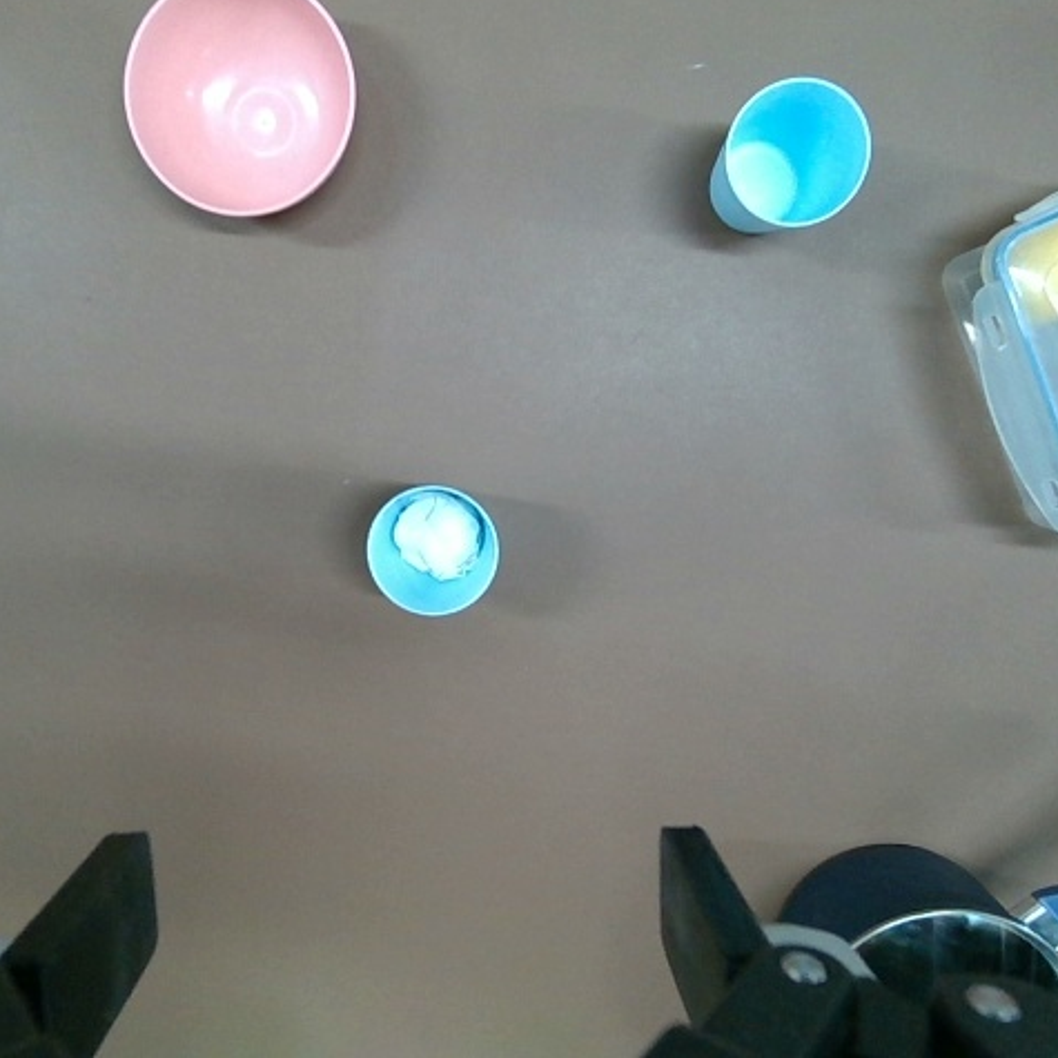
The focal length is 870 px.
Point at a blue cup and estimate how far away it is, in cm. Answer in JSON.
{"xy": [796, 157], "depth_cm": 52.2}
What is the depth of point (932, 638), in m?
0.579
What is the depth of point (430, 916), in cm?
63.2
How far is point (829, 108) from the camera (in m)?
0.474
